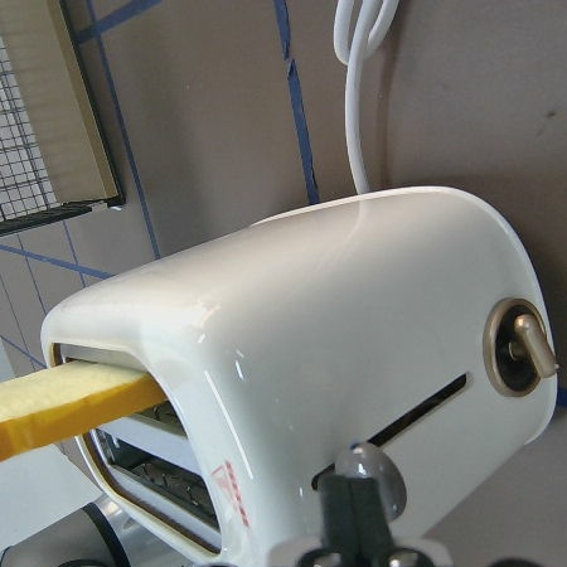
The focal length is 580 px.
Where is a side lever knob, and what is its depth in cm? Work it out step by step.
Location: (368, 470)
Opposite edges: (346, 451), (406, 503)
Span in pixels = √((406 - 346)² + (503 - 451)²) = 79 px
Real span ≈ 2.2 cm
Distance from the camera = focal length × real span / span in pixels = 580 × 2.2 / 79 = 16.2 cm
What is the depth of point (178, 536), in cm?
25.6
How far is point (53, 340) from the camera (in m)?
0.29
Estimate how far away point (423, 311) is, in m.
0.21
